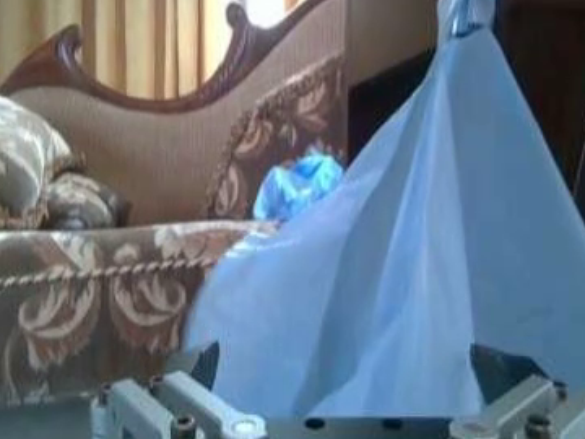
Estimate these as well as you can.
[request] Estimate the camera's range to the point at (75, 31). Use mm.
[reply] It's roughly 1915 mm from the lens.
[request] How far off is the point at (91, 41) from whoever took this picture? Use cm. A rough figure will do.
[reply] It's about 254 cm away.
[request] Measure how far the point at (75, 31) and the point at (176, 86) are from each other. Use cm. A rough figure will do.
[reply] Estimated: 68 cm.
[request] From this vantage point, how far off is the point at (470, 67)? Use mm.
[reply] Roughly 281 mm.
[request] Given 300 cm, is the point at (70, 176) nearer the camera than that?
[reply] Yes.
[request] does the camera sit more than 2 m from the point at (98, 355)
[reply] No.
